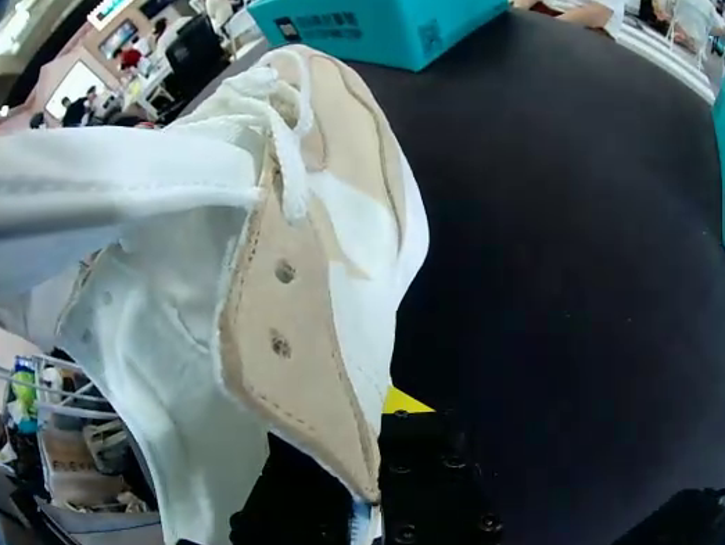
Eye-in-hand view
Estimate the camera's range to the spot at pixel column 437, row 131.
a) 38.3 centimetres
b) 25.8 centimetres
b) 25.8 centimetres
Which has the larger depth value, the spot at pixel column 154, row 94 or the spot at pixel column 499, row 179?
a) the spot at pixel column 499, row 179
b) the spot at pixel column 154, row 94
b) the spot at pixel column 154, row 94
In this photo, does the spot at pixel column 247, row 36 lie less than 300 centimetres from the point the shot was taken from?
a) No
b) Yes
b) Yes
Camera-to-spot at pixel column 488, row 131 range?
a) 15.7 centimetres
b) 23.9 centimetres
b) 23.9 centimetres
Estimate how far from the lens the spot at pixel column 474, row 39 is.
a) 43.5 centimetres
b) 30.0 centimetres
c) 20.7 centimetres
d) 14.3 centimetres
b) 30.0 centimetres
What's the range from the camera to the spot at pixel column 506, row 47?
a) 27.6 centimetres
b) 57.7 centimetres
a) 27.6 centimetres
